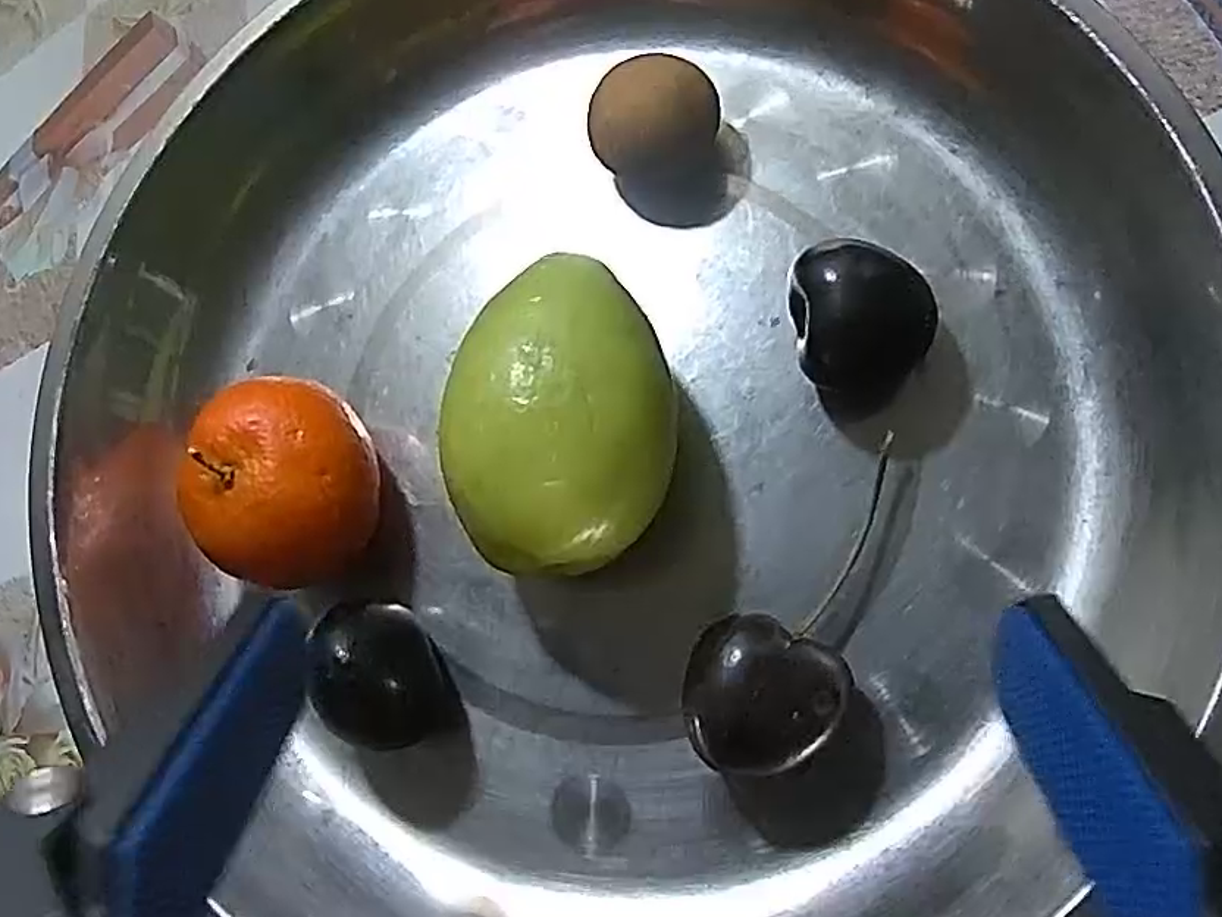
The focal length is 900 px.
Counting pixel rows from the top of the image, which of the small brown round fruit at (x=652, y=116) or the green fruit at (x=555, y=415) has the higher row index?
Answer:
The green fruit.
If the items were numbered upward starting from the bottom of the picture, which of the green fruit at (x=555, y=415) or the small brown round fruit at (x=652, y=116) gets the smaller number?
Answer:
The green fruit.
